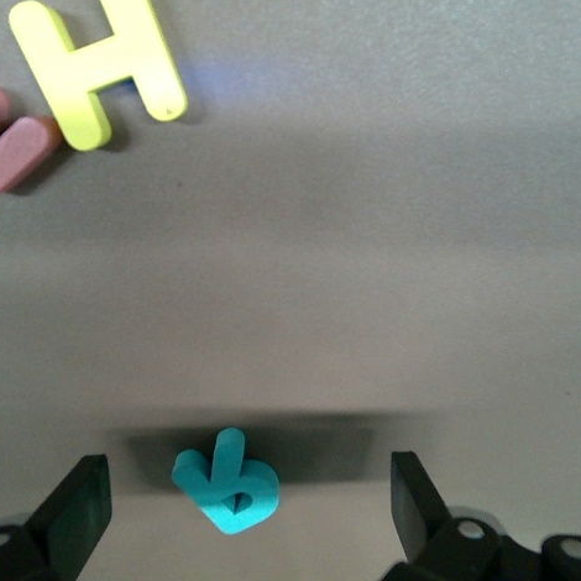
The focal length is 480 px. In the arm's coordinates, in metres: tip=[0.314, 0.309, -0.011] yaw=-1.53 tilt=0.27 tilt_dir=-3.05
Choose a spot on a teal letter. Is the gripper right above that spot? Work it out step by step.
Teal letter: at (226, 483)
Spot straight below the gripper: (251, 460)
Gap right in the picture ≈ -0.008 m
Gap up in the picture ≈ 0.003 m
Picture right, in the arm's axes = (cos(yaw), sin(yaw)) = (cos(-1.53), sin(-1.53)) = (0.041, -0.999)
Picture up, in the arm's axes = (-sin(yaw), cos(yaw)) = (0.999, 0.041)
Move = gap right × picture right + gap up × picture up = -0.008 × (0.041, -0.999) + 0.003 × (0.999, 0.041) = (0.003, 0.008) m
Goal = tip + move = (0.314, 0.309) + (0.003, 0.008) = (0.317, 0.317) m
Length of the move = √(0.003² + 0.008²) = 0.009 m
Lined up (within 0.02 m)? 0.009 < 0.02, so yes
